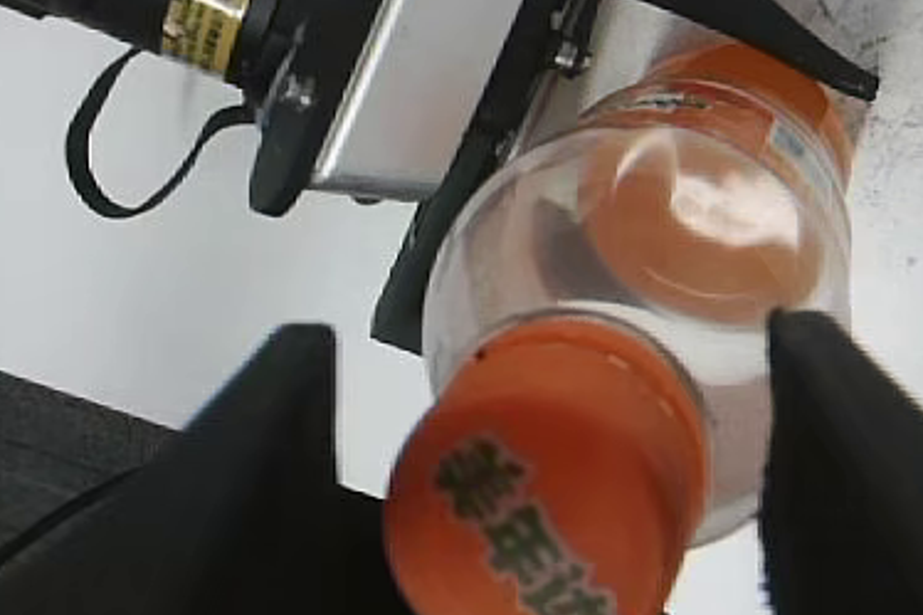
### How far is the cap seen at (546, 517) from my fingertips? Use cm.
1.7 centimetres.

